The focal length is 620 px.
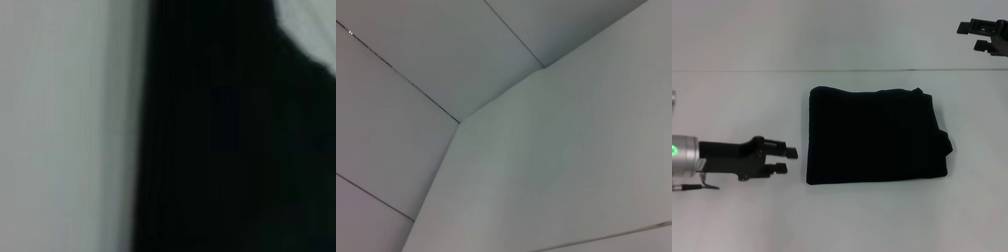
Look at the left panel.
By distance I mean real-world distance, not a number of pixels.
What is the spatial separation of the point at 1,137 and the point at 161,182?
0.101m

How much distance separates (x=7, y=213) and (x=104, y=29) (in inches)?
3.83

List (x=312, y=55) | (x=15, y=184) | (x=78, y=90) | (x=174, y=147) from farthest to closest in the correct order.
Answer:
(x=312, y=55) → (x=174, y=147) → (x=78, y=90) → (x=15, y=184)

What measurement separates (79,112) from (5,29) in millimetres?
46

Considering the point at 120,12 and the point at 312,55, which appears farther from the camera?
the point at 312,55

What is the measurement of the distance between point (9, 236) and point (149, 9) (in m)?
0.142

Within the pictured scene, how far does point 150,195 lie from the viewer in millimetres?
279

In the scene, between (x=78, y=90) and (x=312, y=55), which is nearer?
(x=78, y=90)

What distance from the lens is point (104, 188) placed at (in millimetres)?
248

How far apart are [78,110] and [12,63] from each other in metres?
0.038

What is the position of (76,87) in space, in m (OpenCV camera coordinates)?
(-0.035, -0.015, 0.240)

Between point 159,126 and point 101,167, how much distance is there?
5.0 centimetres

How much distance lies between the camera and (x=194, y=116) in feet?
0.988

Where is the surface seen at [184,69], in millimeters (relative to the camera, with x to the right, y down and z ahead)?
(8, -27, 305)

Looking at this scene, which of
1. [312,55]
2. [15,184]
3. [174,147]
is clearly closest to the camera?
[15,184]

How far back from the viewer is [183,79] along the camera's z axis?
0.303 m

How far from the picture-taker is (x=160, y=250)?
0.910 feet

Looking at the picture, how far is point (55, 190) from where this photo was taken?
0.221 m

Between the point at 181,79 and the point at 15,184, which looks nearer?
the point at 15,184

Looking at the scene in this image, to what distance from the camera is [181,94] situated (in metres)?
0.300

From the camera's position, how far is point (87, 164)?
0.240m

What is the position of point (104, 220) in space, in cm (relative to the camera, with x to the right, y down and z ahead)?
(-2.5, 3.8, 24.6)

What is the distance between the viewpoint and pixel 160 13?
0.998 feet
